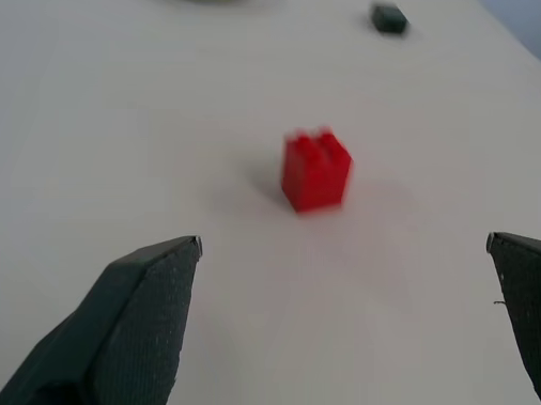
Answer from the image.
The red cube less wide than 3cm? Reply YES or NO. NO
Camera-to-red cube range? 22.9cm
